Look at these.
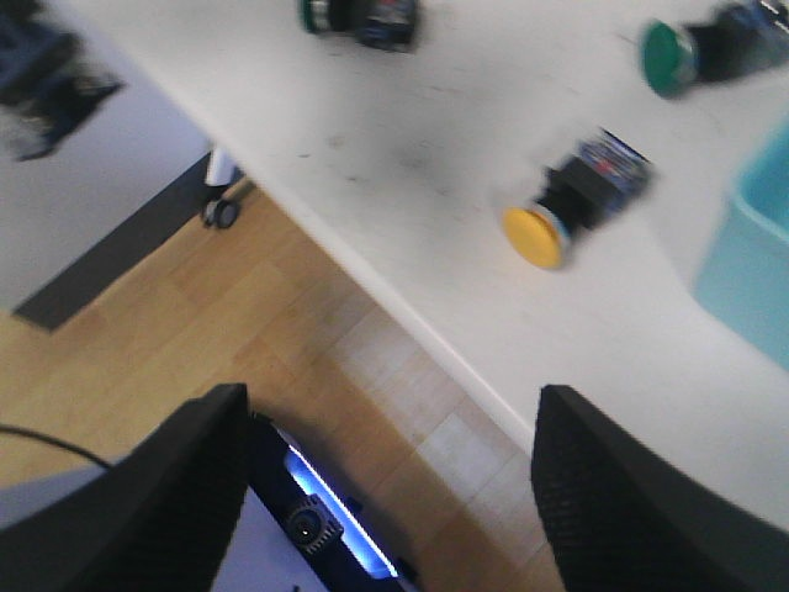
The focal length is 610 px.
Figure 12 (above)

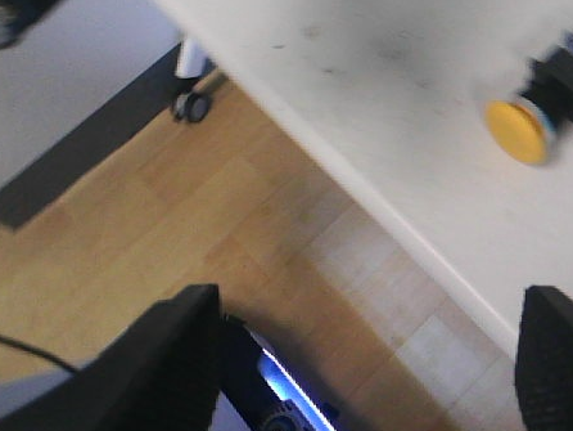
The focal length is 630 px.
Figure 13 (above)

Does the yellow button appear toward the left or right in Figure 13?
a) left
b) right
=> b) right
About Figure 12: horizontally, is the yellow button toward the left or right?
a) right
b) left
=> a) right
